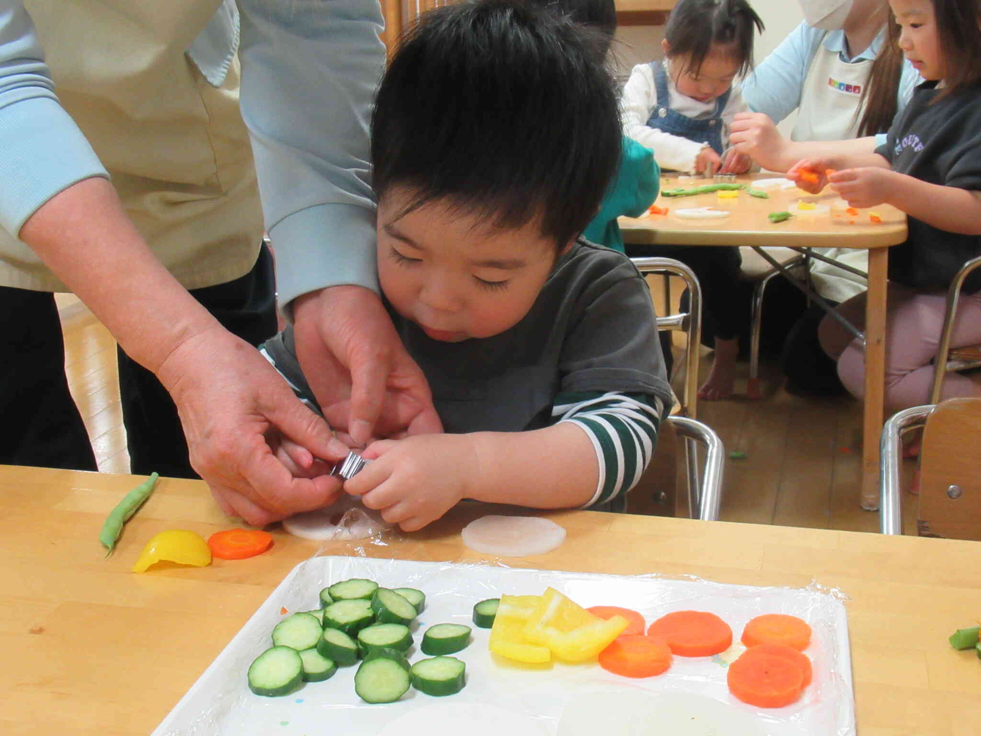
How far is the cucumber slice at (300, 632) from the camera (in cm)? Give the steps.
Edge pixels: (272, 631), (322, 631)
Real size ≈ 3.3 cm
Size in pixels = 322 - 272 = 50 px
Focal length ≈ 880 px
Distance from the camera = focal length · real size / size in pixels = 880 · 3.3 / 50 = 58.1 cm
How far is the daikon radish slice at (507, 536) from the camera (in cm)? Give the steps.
Edge pixels: (460, 535), (565, 538)
Real size ≈ 8.5 cm
Size in pixels = √((565 - 460)² + (538 - 535)²) = 105 px
Distance from the camera = focal length · real size / size in pixels = 880 · 8.5 / 105 = 71.2 cm
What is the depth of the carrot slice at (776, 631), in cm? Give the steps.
Edge pixels: (743, 629), (811, 635)
Real size ≈ 4.4 cm
Size in pixels = √((811 - 743)² + (635 - 629)²) = 68 px
Distance from the camera = focal length · real size / size in pixels = 880 · 4.4 / 68 = 56.9 cm
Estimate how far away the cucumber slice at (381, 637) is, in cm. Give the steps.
Edge pixels: (357, 639), (413, 638)
Real size ≈ 3.5 cm
Size in pixels = √((413 - 357)² + (639 - 638)²) = 56 px
Distance from the camera = focal length · real size / size in pixels = 880 · 3.5 / 56 = 55.0 cm
